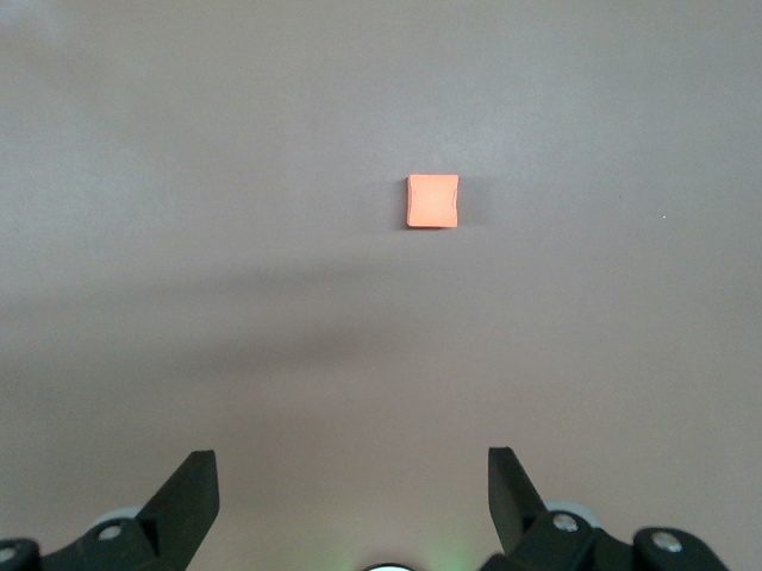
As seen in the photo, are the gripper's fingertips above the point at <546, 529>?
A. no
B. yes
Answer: B. yes
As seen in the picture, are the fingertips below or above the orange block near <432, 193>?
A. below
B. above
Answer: A. below
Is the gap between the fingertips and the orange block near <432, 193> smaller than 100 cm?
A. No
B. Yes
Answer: B. Yes
